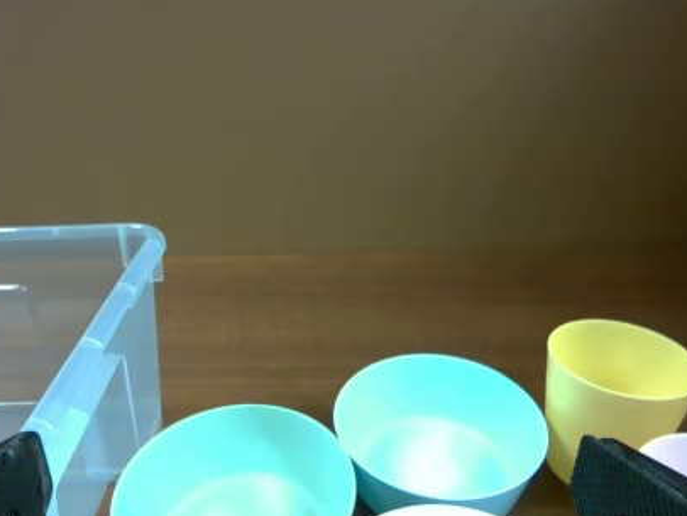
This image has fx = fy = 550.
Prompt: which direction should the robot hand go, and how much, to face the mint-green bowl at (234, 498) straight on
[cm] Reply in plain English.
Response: To aim the arm at the mint-green bowl at (234, 498), jog it 5.3 cm to the left and 18.5 cm down.

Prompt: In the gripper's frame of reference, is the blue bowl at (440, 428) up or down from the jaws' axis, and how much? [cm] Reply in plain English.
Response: The up/down move of the end effector in its own frame that lines it up with the blue bowl at (440, 428) is 18.3 cm down.

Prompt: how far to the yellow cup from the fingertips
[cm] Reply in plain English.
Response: Right now, the yellow cup is 30.8 cm from the gripper tips.

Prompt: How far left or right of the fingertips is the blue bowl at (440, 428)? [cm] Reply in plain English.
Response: Compared with the fingertips, the blue bowl at (440, 428) sits off to the side by 7.6 cm to the right.

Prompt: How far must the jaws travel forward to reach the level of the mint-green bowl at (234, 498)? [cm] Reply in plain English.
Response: Along the tool axis, the mint-green bowl at (234, 498) sits beyond the tool tip by 15.8 cm.

